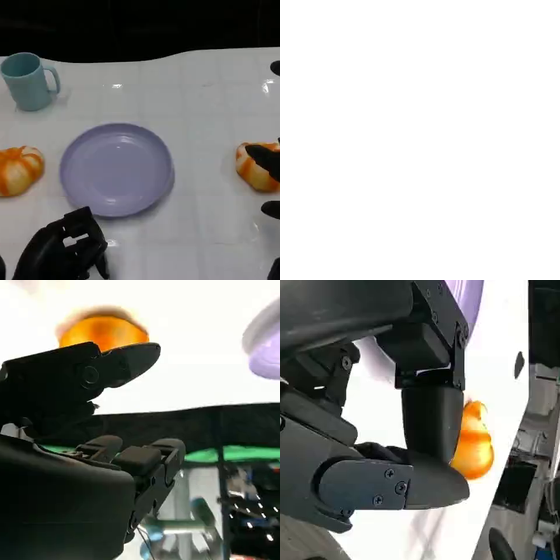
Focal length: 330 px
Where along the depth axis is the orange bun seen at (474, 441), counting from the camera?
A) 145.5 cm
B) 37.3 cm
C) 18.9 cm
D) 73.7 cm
B
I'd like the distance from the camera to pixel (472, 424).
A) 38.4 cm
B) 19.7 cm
A
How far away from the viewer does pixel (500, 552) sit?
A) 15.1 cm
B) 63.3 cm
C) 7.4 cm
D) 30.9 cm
D
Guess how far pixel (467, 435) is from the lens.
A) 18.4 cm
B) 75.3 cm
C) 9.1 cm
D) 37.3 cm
D
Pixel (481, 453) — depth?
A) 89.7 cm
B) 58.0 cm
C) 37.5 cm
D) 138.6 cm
C
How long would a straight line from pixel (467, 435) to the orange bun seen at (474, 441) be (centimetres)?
1.1 cm
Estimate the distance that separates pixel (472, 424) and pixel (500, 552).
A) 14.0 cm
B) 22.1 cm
A
